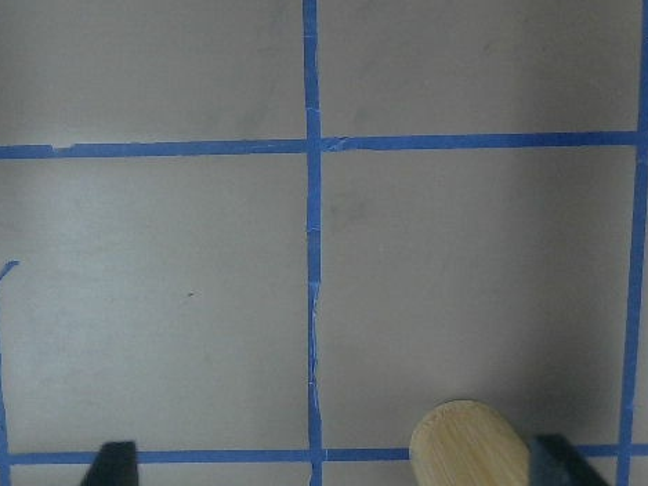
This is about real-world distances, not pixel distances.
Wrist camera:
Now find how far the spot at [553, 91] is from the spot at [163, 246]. About 0.304 metres
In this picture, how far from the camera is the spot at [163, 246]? About 0.470 metres
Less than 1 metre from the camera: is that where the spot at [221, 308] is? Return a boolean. True
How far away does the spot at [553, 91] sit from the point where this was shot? About 0.462 metres
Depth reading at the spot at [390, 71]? About 0.454 metres
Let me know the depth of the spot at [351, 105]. About 0.457 metres
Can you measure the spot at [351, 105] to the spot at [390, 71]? About 0.036 metres
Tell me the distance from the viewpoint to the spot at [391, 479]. About 0.510 metres
